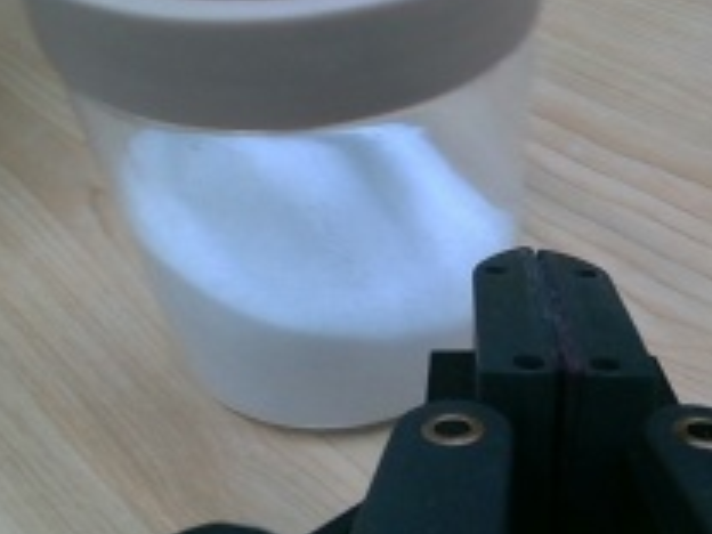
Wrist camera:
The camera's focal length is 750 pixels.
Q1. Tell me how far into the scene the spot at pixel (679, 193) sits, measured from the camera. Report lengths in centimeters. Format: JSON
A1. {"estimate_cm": 19.6}

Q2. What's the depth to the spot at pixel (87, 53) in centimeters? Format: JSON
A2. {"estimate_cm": 10.2}

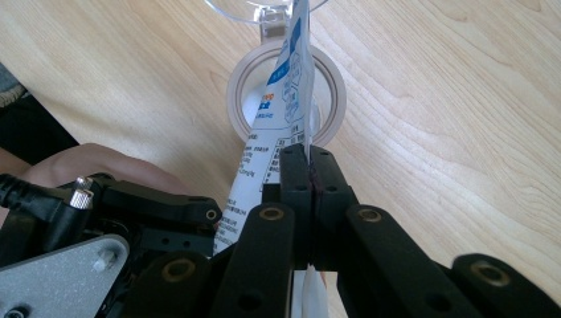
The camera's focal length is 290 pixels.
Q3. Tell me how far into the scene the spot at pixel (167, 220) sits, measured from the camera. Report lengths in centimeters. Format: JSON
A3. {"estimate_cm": 13.4}

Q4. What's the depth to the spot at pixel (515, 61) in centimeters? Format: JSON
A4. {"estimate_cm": 28.7}

